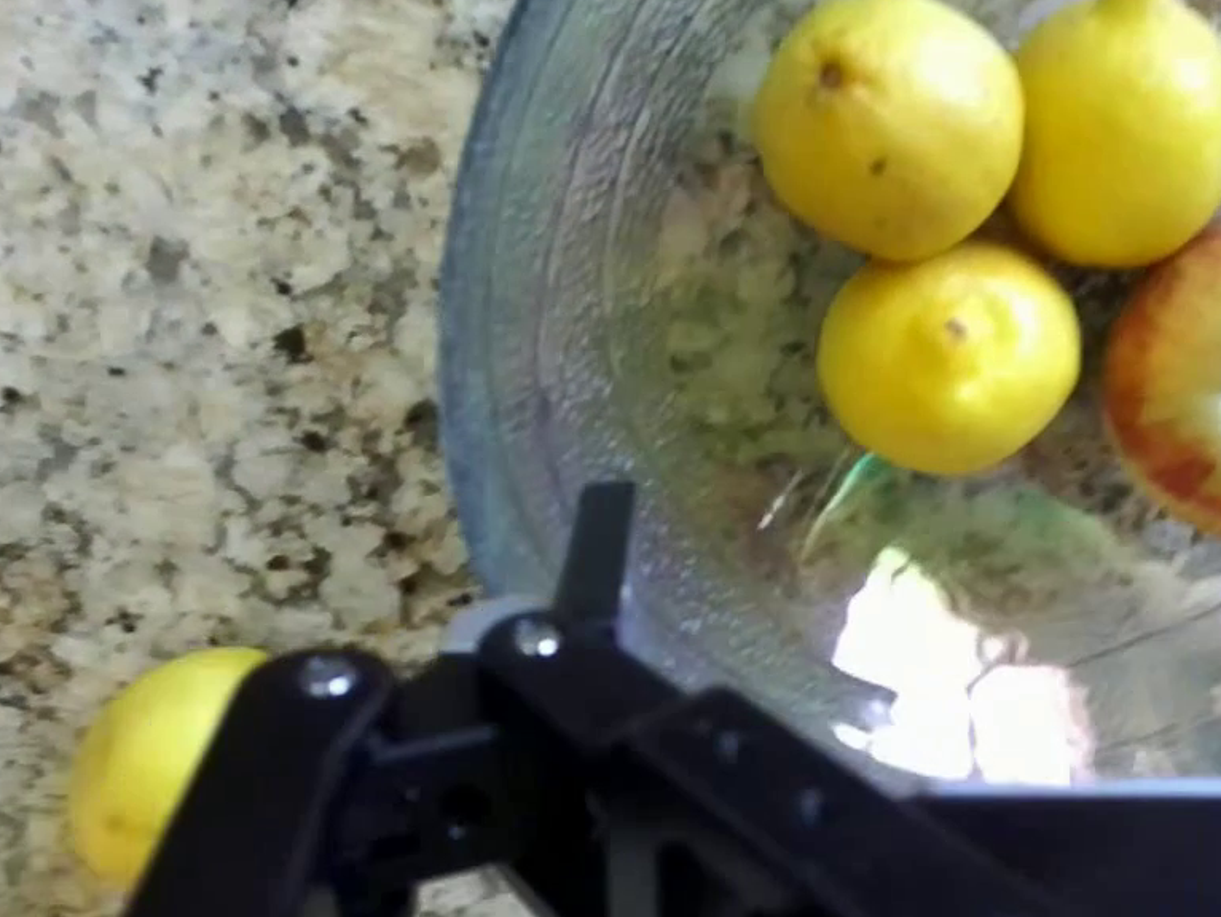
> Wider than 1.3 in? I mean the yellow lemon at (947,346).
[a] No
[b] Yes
b
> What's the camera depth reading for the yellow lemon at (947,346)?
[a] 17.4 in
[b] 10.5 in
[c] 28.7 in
b
